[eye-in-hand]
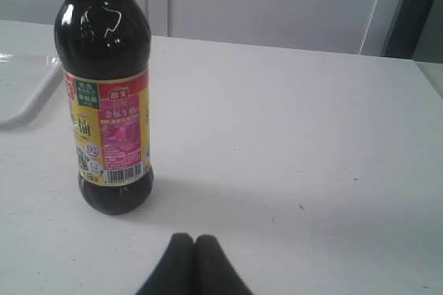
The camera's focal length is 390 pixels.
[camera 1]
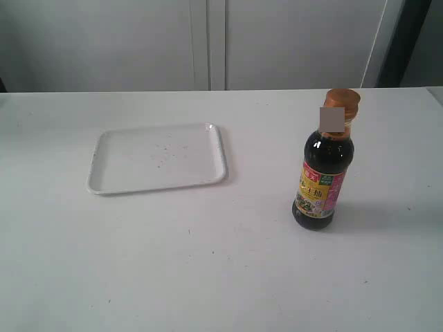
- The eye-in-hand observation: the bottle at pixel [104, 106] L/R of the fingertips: left
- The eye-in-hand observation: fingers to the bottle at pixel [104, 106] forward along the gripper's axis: 0.162 metres
